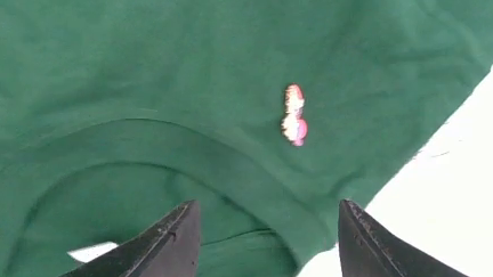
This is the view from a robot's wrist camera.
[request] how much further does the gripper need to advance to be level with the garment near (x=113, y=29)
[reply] About 10.3 cm.
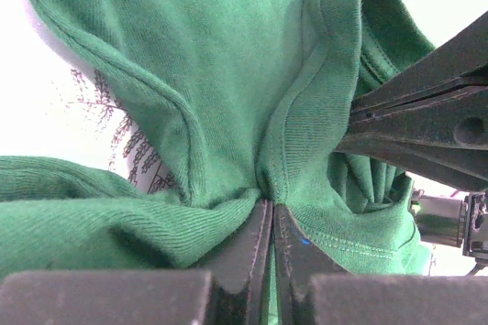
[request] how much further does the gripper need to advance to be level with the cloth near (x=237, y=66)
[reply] About 3.0 cm.
